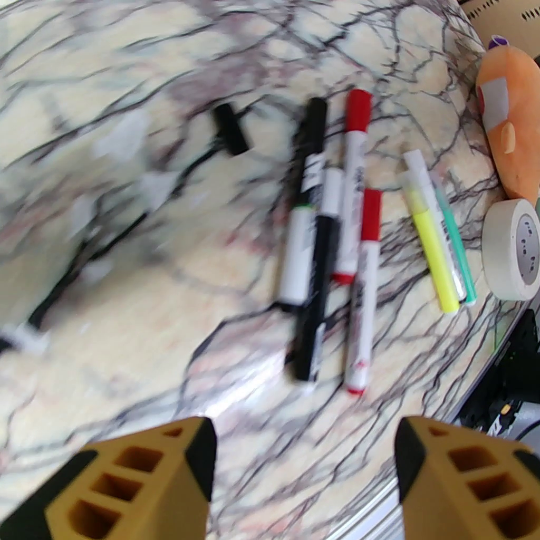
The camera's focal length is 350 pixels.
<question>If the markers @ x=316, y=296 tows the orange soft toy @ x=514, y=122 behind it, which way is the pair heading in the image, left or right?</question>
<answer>left</answer>
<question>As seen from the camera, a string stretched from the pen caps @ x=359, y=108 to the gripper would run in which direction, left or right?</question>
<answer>left</answer>
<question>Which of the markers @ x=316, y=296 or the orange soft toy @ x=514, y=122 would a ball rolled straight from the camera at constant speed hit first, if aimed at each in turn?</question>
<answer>the markers</answer>
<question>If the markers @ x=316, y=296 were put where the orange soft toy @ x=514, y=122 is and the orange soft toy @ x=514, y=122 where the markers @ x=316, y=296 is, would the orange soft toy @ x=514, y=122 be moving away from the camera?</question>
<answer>no</answer>
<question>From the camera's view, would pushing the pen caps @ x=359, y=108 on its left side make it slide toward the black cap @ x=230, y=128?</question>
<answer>no</answer>
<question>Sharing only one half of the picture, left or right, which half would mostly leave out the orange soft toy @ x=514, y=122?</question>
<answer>left</answer>
